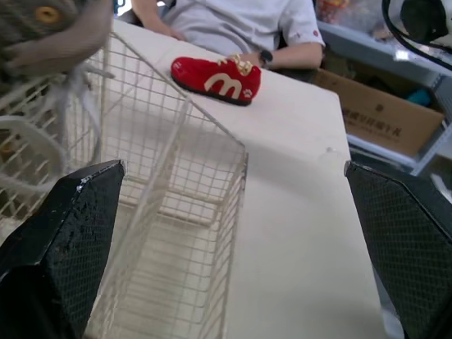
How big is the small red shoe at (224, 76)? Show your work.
Real size ≈ 16.2 cm
Opposite edges: (173, 62), (259, 86)
Size in the image = √((259 − 173)² + (86 − 62)²) = 89 px
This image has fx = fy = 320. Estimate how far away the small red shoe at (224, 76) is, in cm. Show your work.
Depth = focal length × real size / size in the image = 320 × 16.2 / 89 = 58.2 cm
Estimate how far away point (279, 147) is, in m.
0.512
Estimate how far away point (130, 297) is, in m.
0.276
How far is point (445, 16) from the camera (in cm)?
29.7
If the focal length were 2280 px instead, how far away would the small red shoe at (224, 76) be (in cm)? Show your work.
Depth = focal length × real size / size in the image = 2280 × 16.2 / 89 = 415.0 cm
